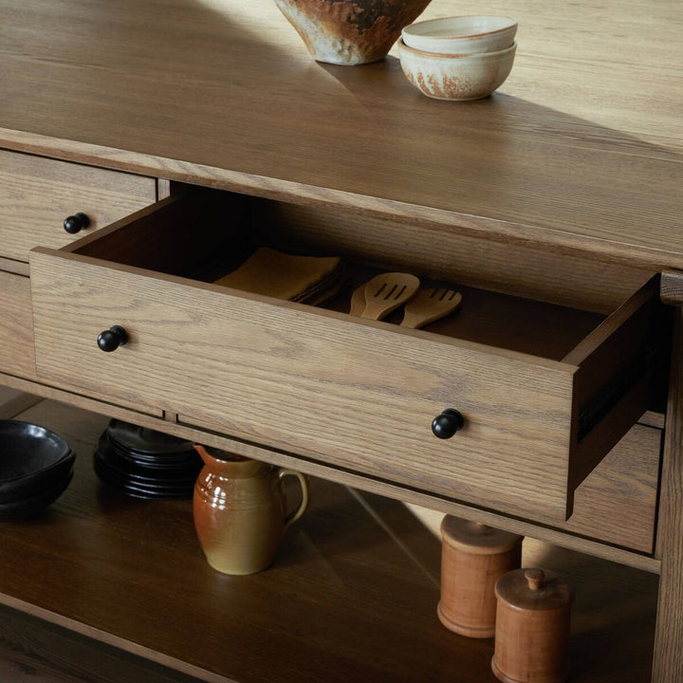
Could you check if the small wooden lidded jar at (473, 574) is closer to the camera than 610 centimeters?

yes

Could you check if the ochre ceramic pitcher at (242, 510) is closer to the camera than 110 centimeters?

no

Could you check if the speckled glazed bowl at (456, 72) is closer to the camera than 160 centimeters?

no

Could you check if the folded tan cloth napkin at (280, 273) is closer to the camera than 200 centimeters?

no

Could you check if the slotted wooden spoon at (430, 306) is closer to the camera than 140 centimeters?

no

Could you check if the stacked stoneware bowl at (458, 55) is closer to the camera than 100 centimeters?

no

